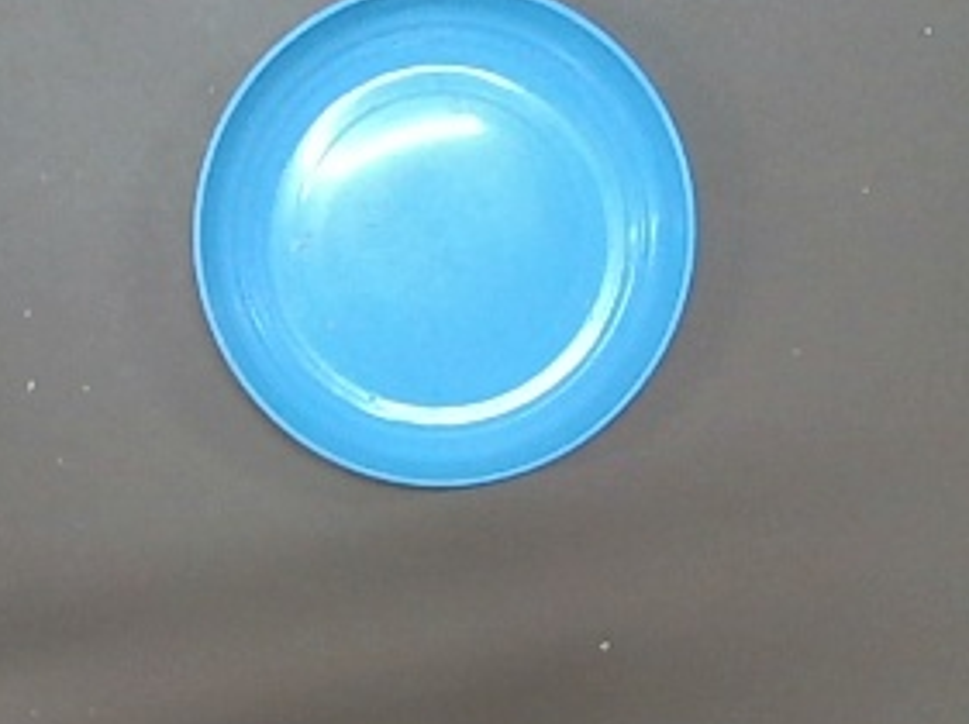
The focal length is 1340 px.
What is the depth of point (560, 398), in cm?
55.3
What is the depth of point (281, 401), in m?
0.545
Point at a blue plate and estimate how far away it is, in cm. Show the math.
Location: (443, 208)
Edge pixels: (194, 232), (694, 232)
Span in the image = 694 - 194 = 500 px
True span ≈ 19.9 cm
Depth = focal length · true span / span in the image = 1340 · 19.9 / 500 = 53.3 cm
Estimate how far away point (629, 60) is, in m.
0.514
